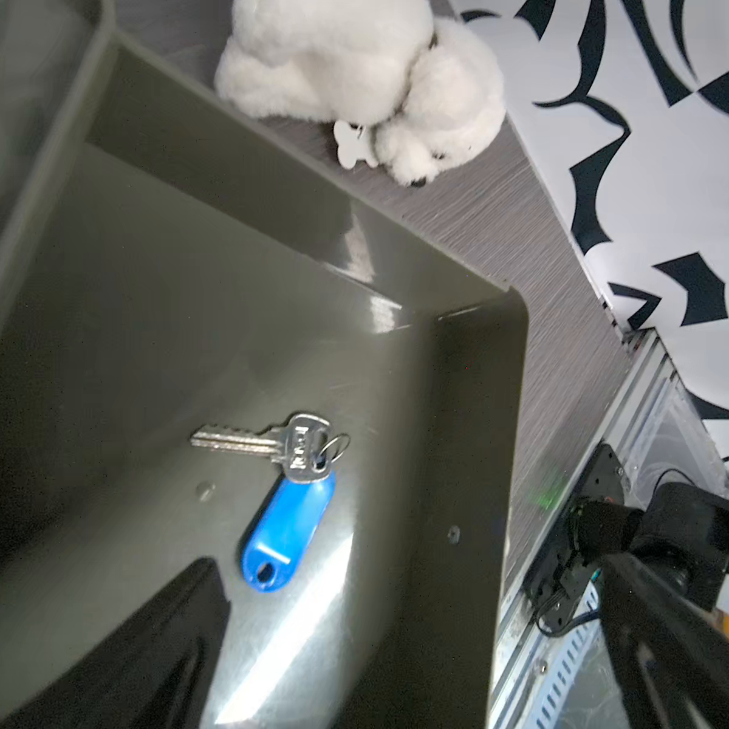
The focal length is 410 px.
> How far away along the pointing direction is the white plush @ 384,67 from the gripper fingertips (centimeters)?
28.1
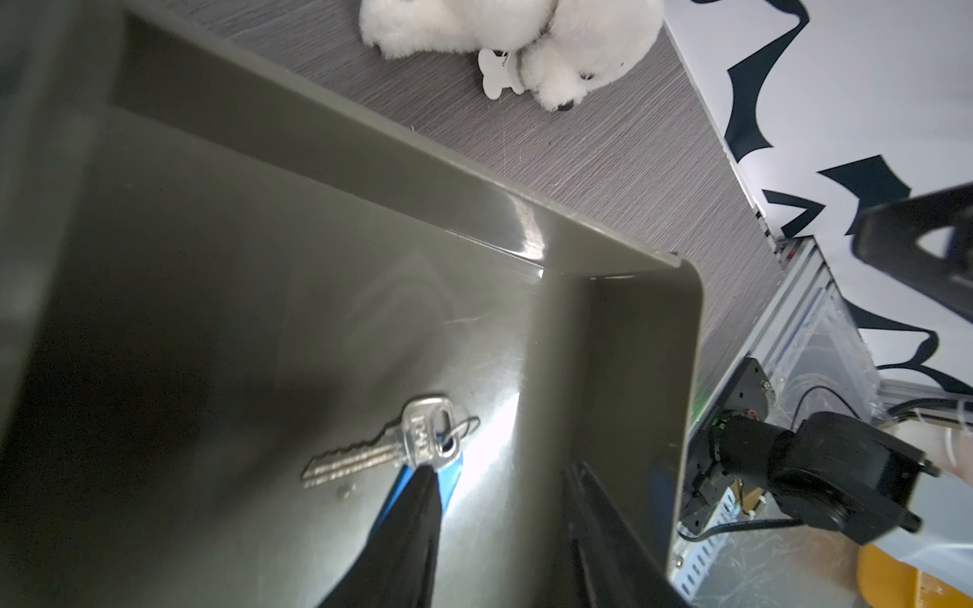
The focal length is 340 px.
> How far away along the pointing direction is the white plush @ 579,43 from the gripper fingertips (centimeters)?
24.2
